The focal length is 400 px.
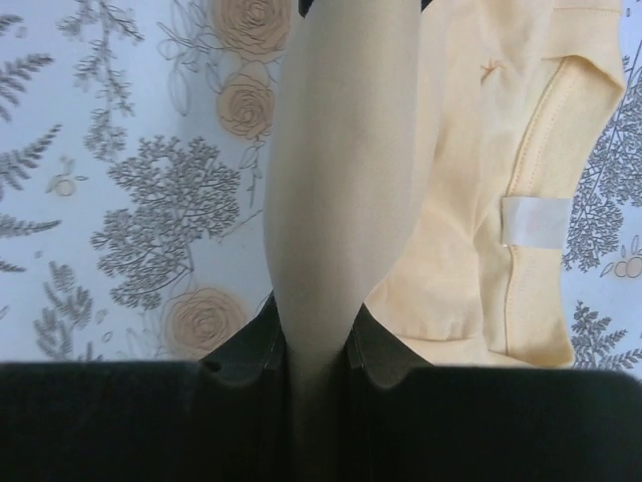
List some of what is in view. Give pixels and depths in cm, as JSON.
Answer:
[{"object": "floral tablecloth", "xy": [131, 201], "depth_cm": 18.1}, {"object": "cream t-shirt", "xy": [471, 192], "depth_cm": 18.8}]

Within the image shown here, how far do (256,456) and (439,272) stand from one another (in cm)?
15.7

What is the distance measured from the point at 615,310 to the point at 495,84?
136 mm

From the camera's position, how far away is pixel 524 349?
203mm

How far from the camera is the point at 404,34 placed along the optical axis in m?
0.102

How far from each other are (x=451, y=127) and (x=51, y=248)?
195mm

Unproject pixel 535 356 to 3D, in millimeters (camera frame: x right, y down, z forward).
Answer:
(111, 58, 202)

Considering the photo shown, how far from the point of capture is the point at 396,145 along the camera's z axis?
0.105 m

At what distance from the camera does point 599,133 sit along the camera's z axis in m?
0.194

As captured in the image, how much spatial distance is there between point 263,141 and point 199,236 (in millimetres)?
54

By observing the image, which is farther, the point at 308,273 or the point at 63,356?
the point at 63,356

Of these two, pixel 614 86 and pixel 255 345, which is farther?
pixel 614 86

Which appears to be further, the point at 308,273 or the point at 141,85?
the point at 141,85

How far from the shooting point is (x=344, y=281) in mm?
105

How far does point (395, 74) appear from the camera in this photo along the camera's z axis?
0.335 feet

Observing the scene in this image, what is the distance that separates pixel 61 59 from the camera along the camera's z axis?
0.172m

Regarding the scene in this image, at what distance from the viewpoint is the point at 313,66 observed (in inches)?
3.95

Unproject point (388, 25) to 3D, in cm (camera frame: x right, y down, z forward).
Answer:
(1.7, -5.6, 9.9)
